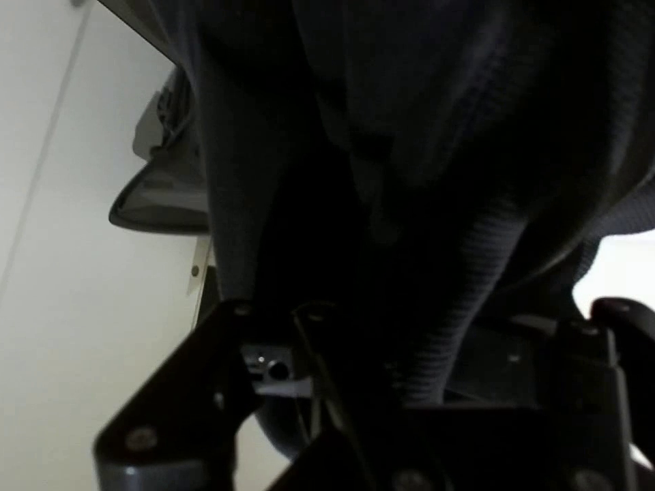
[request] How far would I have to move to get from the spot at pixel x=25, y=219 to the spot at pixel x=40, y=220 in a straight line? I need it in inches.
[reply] 2.0
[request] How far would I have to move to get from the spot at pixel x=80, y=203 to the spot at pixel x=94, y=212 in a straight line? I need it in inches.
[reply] 2.4
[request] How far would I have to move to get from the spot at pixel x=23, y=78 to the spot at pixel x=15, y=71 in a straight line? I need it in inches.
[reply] 1.2
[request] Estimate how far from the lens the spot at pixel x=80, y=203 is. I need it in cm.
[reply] 161.0
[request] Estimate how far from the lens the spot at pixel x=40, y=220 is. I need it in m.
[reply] 1.456
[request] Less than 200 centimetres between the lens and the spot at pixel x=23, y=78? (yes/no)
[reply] Yes.
